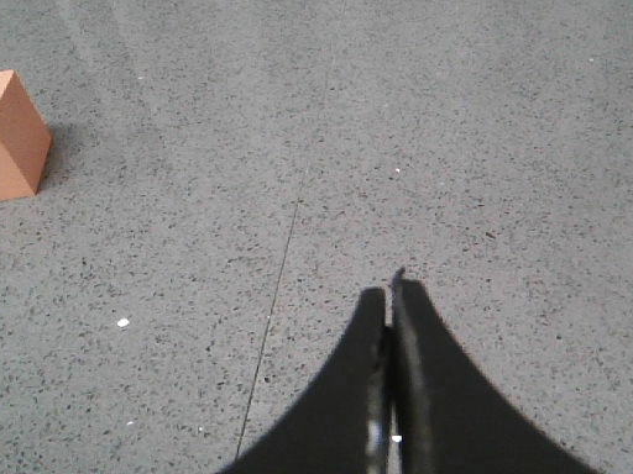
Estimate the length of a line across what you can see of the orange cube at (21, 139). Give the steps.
Actual size ≈ 7.7 cm
Endpoints: (21, 83), (21, 196)
Apparent size = 196 - 83 = 113 px
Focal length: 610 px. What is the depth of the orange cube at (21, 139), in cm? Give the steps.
Distance from the camera = focal length · actual size / apparent size = 610 · 7.7 / 113 = 41.6 cm
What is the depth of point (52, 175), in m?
0.42
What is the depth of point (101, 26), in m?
0.57
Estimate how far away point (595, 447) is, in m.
0.28
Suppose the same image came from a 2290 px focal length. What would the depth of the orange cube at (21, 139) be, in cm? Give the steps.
Distance from the camera = focal length · actual size / apparent size = 2290 · 7.7 / 113 = 156.0 cm
